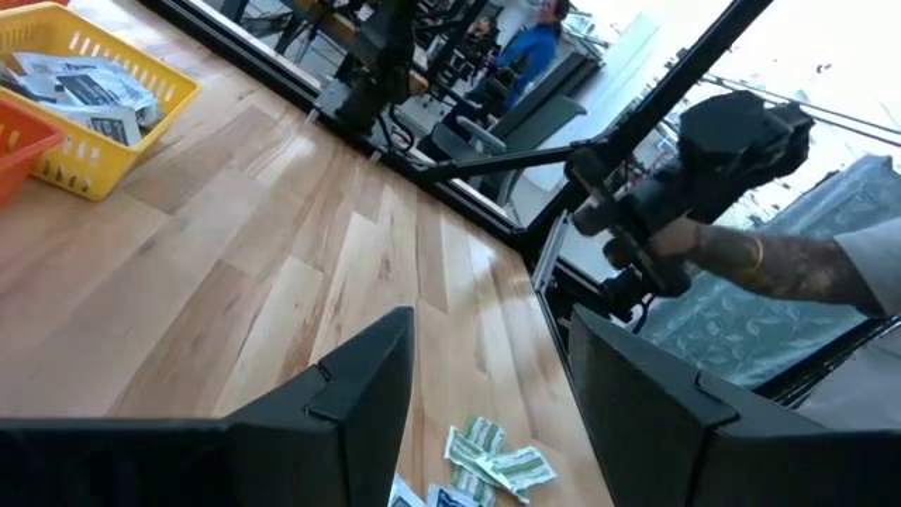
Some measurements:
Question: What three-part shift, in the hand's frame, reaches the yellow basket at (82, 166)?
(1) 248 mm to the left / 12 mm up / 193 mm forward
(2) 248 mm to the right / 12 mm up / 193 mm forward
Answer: 1

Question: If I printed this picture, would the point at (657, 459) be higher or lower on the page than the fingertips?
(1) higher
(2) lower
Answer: 2

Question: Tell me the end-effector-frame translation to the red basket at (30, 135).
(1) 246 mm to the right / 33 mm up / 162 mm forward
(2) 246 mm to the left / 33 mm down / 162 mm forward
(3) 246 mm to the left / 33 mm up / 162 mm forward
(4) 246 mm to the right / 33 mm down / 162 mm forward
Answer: 3

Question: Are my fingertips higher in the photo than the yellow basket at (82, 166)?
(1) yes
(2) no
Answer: 2

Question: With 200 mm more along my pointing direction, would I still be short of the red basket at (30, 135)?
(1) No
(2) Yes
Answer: 1

